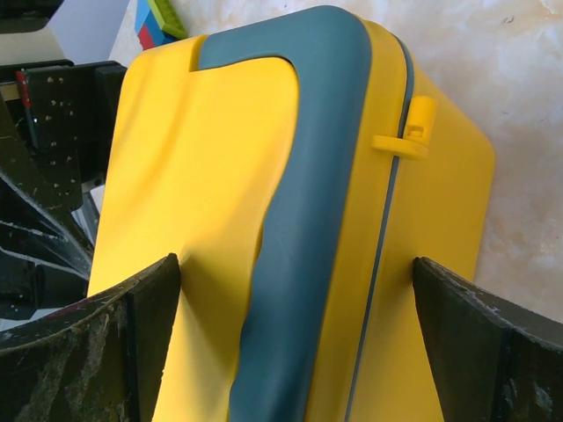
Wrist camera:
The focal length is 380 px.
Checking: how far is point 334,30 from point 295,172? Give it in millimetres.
I'd say 43 millimetres.
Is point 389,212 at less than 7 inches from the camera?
Yes.
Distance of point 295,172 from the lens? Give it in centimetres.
That's 11.1 centimetres.
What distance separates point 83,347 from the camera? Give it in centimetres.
Depth: 8.3 centimetres.
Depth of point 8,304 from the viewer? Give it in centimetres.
About 48.9 centimetres from the camera.
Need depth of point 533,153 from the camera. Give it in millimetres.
I'd say 198 millimetres.
